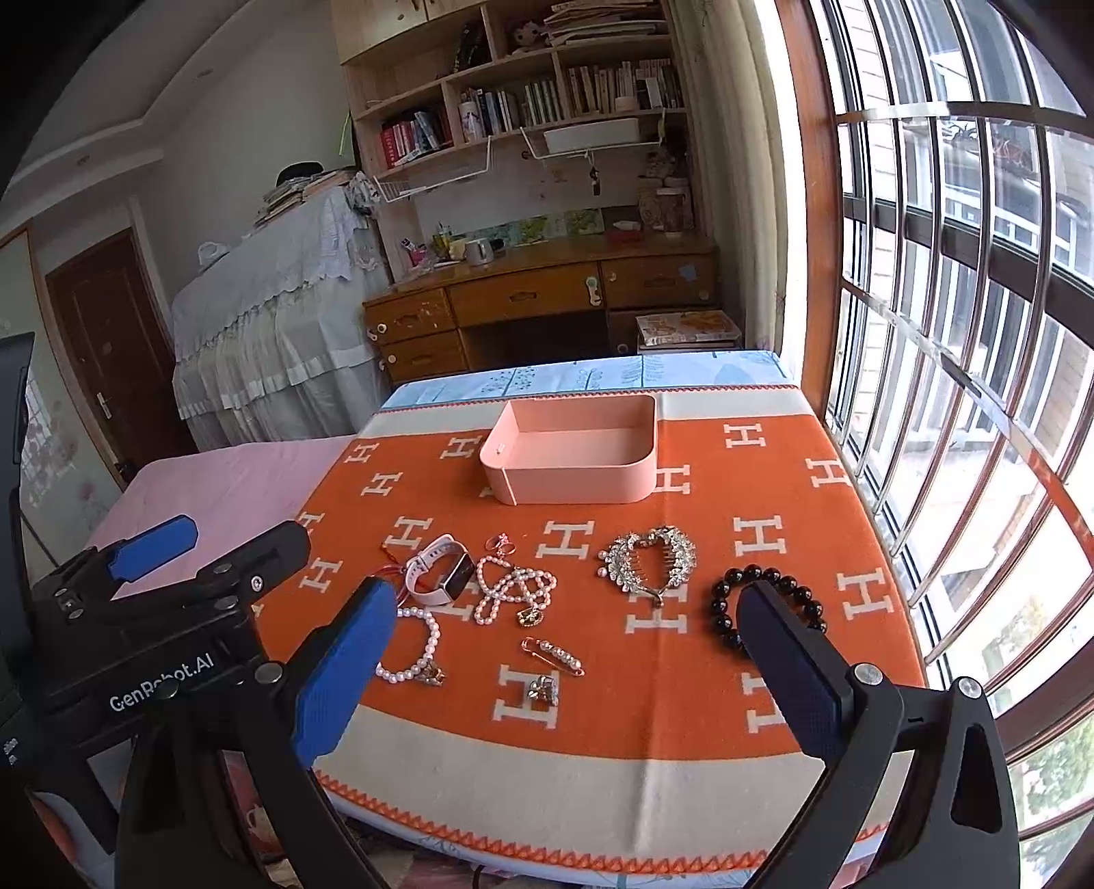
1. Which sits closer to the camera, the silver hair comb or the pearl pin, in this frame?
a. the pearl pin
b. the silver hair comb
a
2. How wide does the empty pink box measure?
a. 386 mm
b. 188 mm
b
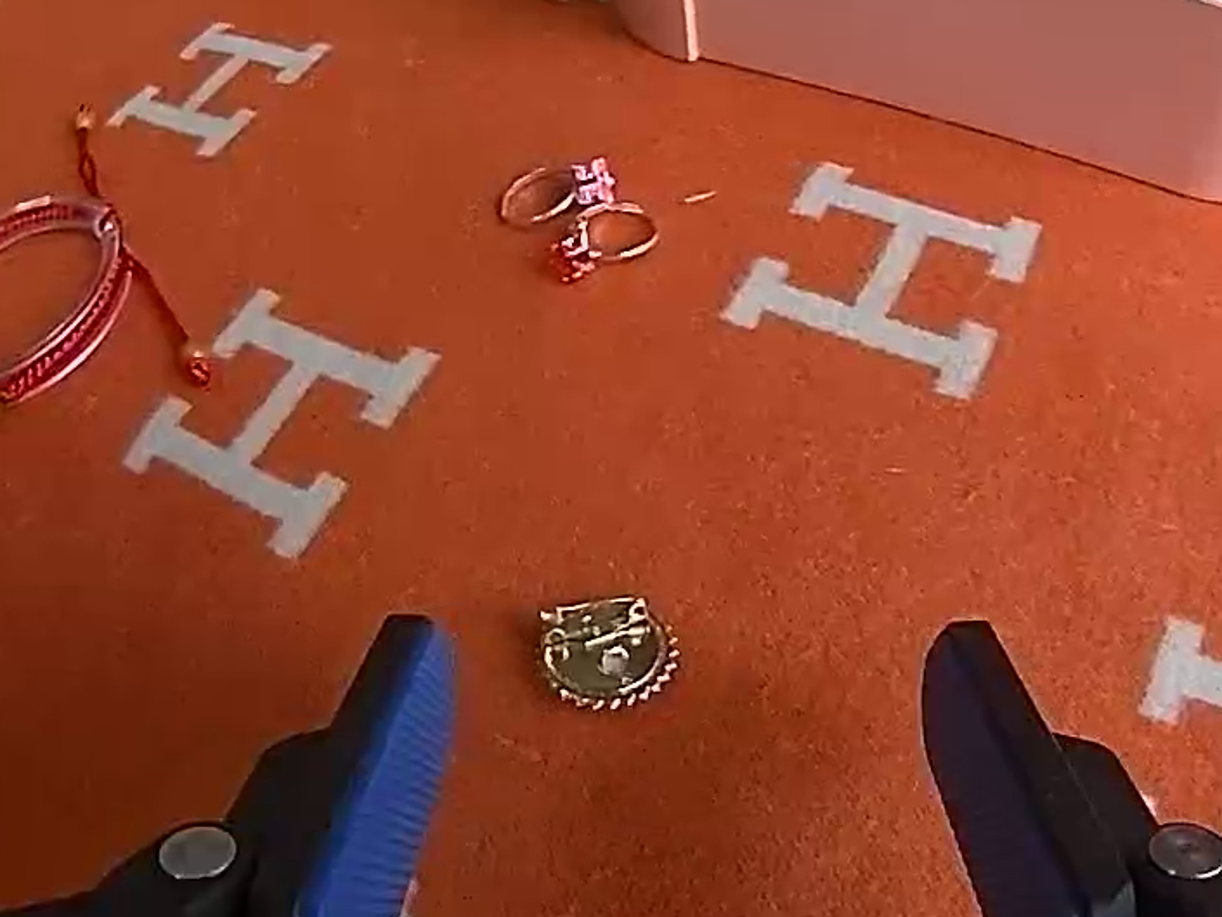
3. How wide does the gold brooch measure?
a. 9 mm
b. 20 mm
b
